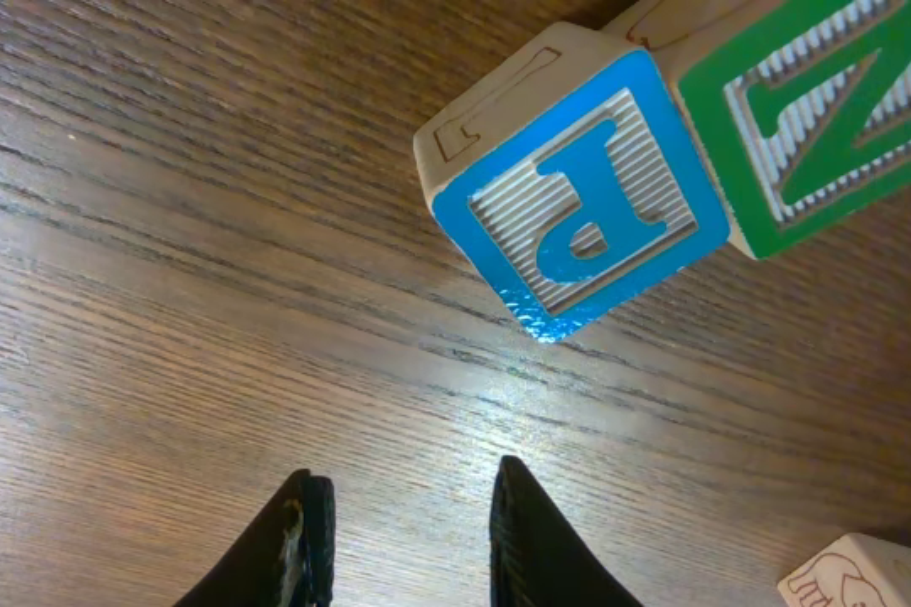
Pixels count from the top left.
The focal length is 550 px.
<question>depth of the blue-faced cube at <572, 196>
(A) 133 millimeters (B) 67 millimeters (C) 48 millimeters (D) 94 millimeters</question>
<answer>B</answer>
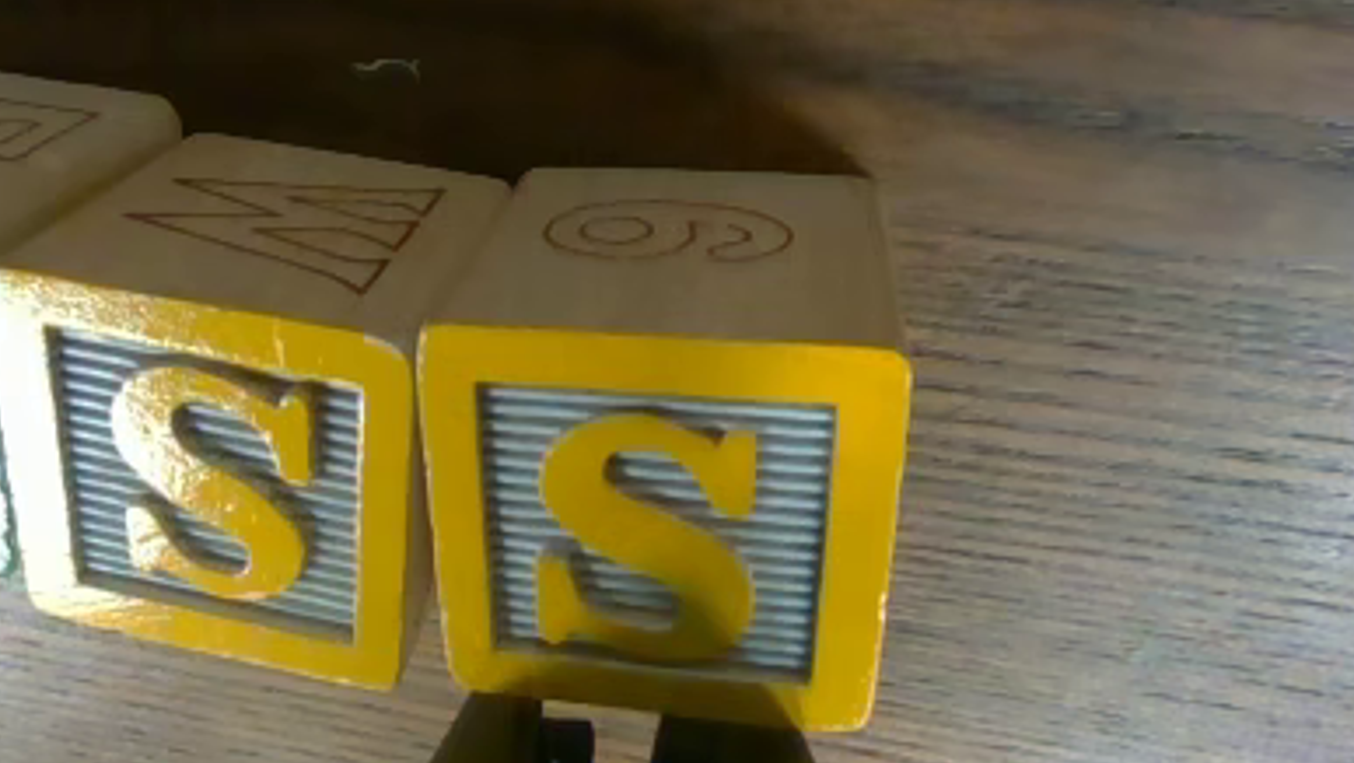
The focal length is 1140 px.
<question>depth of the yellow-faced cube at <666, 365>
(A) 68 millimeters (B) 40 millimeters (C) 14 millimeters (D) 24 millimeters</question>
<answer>A</answer>
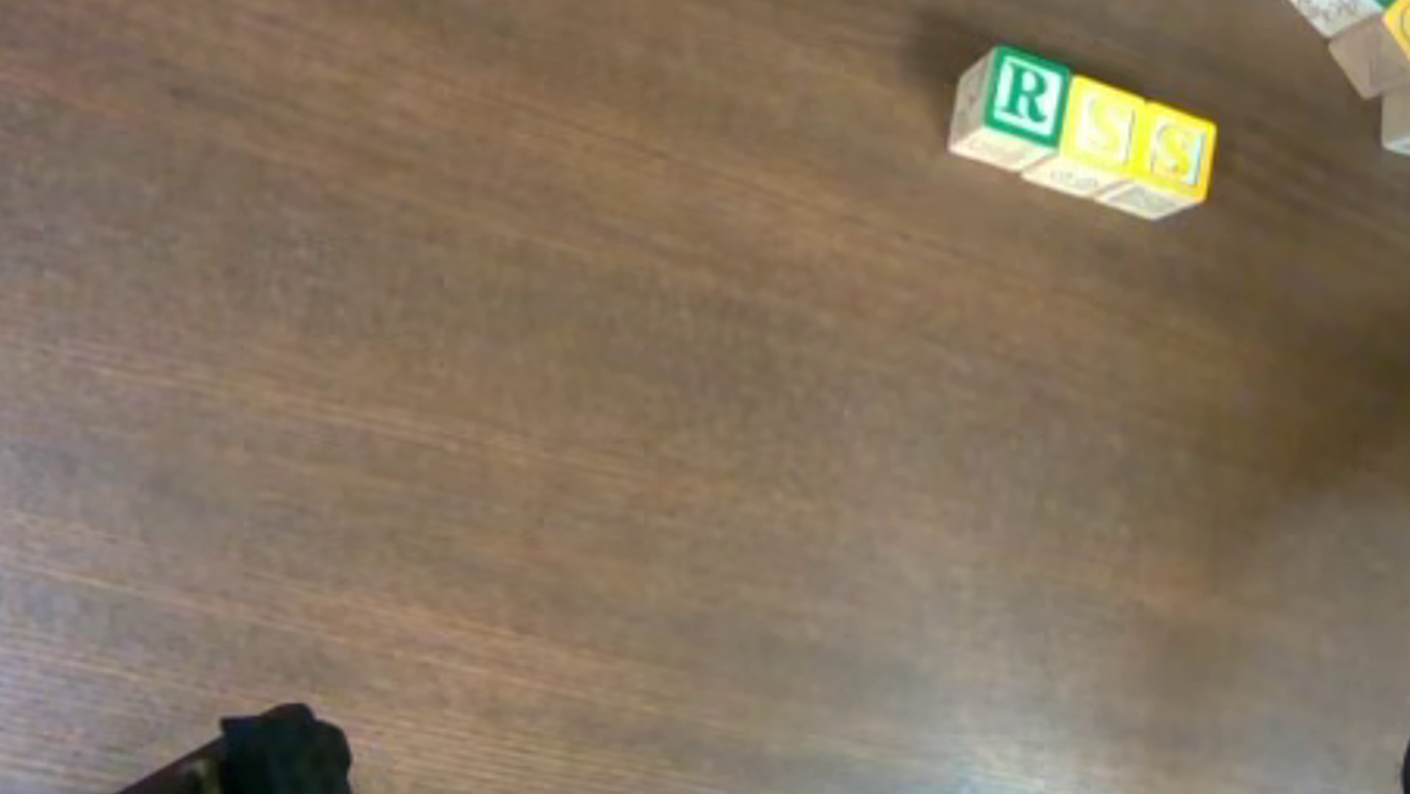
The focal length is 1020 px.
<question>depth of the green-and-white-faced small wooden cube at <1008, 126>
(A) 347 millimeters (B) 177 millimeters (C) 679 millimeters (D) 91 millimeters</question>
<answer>A</answer>
